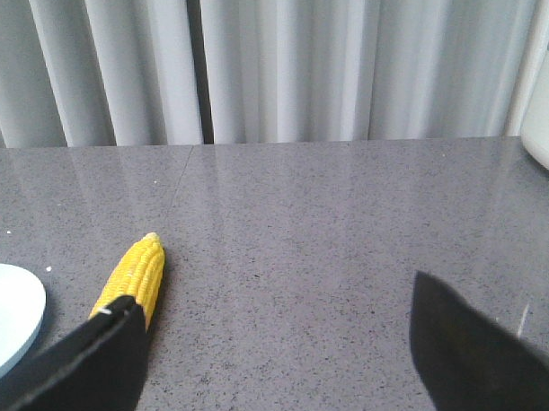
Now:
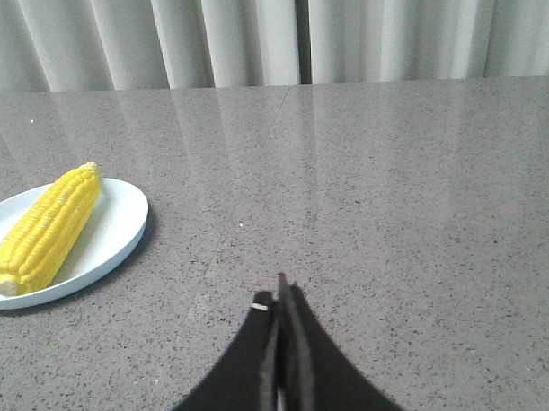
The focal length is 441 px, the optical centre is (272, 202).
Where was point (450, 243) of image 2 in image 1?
[336, 316]
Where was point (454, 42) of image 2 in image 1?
[339, 109]
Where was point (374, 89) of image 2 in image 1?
[272, 151]
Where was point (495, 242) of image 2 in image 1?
[372, 313]
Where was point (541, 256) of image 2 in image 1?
[408, 325]
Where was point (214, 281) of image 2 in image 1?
hidden
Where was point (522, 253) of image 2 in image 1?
[394, 323]
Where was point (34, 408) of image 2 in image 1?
out of view
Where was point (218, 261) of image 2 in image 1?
hidden
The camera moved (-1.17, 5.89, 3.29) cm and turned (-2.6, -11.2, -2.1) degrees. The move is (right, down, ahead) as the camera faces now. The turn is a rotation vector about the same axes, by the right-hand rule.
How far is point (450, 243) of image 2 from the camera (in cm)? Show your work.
Match in image 1: (336, 316)
Lens distortion: small
Without the rotation = (336, 316) rotated by (2.6, 11.2, 2.1) degrees = (422, 304)
Shift in y = 304 - 243 = 61 px
Pixels from centre = 304 - 202 = 102 px
Depth = (focal length * move down - pixels from centre * move ahead) / shift = (441 * 5.89 - 102 * 3.29) / 61 = (2597.49 - 335.58) / 61 = 2261.91 / 61 = 37.1 cm
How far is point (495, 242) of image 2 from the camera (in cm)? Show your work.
Match in image 1: (372, 313)
Lens distortion: small
Without the rotation = (372, 313) rotated by (2.6, 11.2, 2.1) degrees = (462, 304)
Shift in y = 304 - 242 = 62 px
Pixels from centre = 304 - 202 = 102 px
Depth = (focal length * move down - pixels from centre * move ahead) / shift = (441 * 5.89 - 102 * 3.29) / 62 = (2597.49 - 335.58) / 62 = 2261.91 / 62 = 36.5 cm
